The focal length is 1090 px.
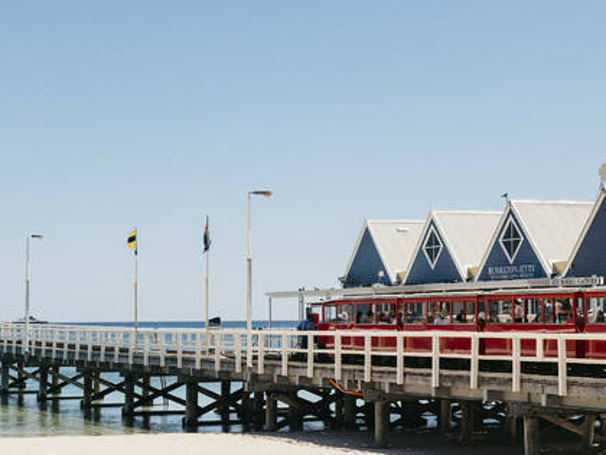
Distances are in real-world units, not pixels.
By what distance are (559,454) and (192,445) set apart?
8.63 metres

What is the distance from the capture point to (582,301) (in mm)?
24954

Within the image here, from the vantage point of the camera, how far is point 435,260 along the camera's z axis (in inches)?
1861

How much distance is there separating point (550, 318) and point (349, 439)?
6103 millimetres

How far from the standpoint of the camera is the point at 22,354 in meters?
52.4

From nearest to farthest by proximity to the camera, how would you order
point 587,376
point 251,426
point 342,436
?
point 587,376 → point 342,436 → point 251,426

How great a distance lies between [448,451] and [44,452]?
365 inches

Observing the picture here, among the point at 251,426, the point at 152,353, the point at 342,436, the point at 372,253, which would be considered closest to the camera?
the point at 342,436

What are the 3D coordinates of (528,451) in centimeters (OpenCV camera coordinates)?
(450, 446, 2148)

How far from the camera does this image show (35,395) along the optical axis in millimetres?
57544

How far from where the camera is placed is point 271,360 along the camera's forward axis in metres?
32.8

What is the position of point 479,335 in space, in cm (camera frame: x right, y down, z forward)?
(376, 230, 2295)

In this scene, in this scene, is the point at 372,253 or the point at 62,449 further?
the point at 372,253

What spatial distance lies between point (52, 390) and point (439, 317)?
26072mm

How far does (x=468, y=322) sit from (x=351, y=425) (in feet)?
16.1

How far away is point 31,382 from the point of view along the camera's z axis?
7369 cm

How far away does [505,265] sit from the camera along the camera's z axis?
1638 inches

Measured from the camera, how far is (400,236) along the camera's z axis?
52559mm

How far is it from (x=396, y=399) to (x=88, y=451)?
23.8ft

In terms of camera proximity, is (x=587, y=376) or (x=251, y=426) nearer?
(x=587, y=376)

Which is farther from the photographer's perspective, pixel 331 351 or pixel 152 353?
pixel 152 353

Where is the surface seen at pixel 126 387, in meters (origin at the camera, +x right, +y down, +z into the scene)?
(-6.66, 6.06, 41.46)

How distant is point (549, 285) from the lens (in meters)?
36.8
